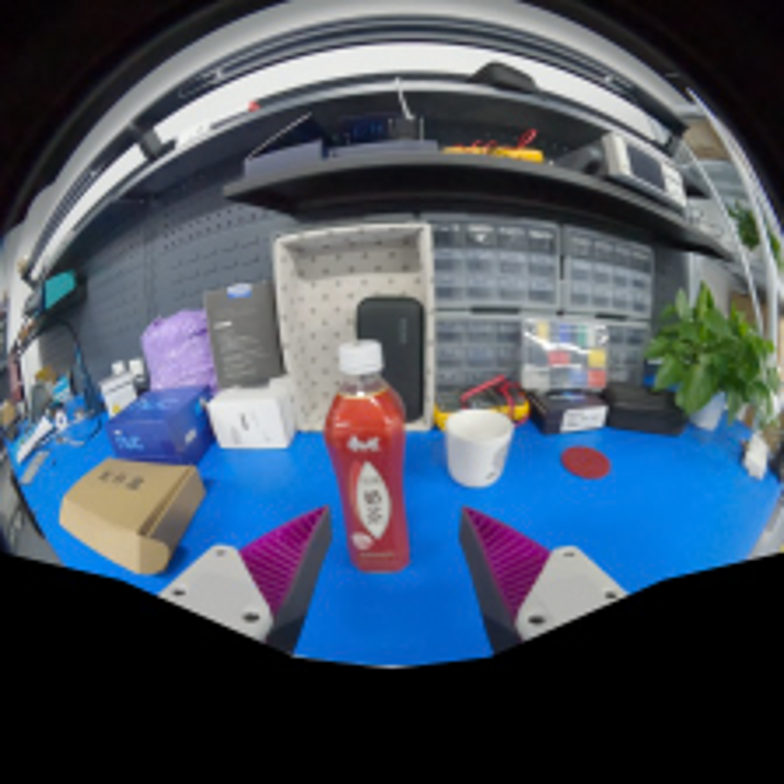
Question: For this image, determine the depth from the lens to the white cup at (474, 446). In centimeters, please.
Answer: Estimated at 35.1 centimeters.

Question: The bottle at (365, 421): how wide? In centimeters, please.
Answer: Roughly 5.4 centimeters.

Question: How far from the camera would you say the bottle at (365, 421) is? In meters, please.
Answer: Estimated at 0.205 meters.

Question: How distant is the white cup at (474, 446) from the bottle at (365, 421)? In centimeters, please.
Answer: approx 19.1 centimeters

